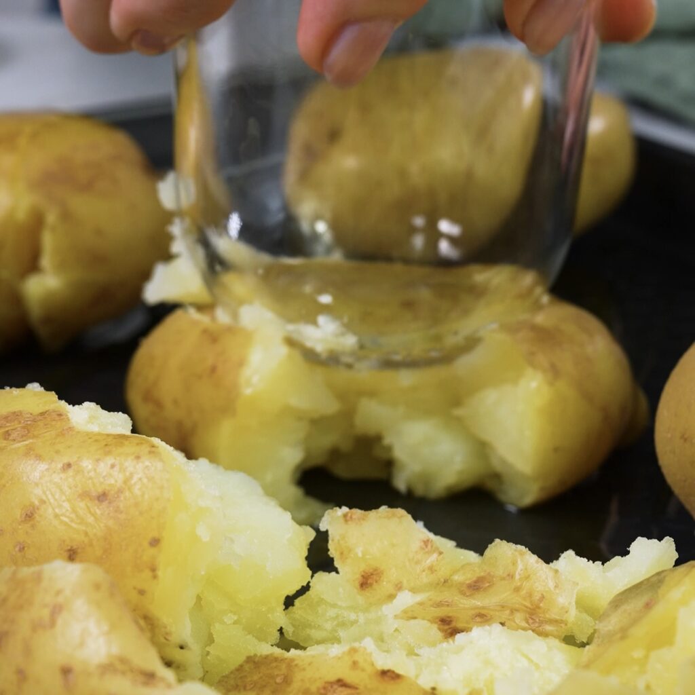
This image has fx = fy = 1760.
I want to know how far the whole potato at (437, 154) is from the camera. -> roughly 35.7 centimetres
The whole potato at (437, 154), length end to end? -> roughly 7.0 centimetres
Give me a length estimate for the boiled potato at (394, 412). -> roughly 9.1 centimetres
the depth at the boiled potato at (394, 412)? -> roughly 31.5 centimetres
